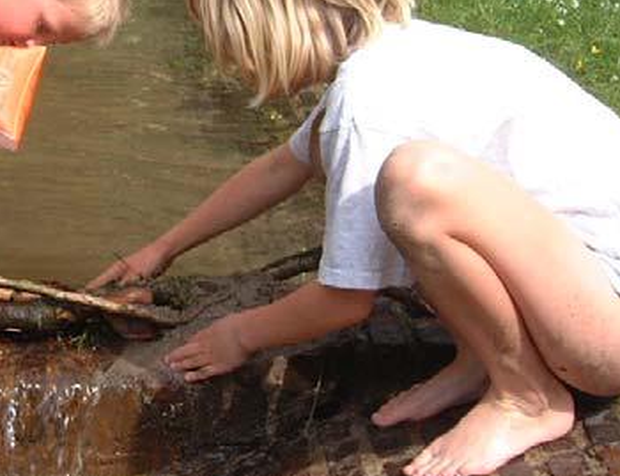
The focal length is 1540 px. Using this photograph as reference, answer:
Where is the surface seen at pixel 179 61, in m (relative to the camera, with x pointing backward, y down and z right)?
(-7.72, -0.89, -0.66)

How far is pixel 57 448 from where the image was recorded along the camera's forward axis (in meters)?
4.05

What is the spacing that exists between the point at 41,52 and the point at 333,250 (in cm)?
137

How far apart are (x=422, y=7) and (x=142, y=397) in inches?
164

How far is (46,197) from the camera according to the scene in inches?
228

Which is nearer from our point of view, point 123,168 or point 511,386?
point 511,386

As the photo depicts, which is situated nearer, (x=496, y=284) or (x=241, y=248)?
(x=496, y=284)

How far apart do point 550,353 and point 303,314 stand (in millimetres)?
551

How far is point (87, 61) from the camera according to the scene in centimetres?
762

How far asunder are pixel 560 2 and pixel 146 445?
14.0ft

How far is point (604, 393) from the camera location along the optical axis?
3614 millimetres

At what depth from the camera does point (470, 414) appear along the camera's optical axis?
3.59 m

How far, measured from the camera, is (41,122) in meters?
6.65

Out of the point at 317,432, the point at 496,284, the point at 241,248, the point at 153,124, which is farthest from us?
the point at 153,124

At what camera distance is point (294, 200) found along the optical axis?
589 centimetres

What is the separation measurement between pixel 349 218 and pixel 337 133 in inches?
7.3

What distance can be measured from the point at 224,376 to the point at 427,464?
0.70 metres

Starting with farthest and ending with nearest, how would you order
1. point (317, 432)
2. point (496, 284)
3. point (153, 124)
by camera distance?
1. point (153, 124)
2. point (317, 432)
3. point (496, 284)

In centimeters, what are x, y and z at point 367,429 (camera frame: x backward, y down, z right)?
(-384, 47, 14)

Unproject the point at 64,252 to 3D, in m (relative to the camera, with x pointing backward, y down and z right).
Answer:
(-5.29, 0.05, -0.85)

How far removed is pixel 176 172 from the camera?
20.1 ft

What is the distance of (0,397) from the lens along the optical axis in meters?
3.98

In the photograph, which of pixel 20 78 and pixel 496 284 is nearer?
pixel 496 284
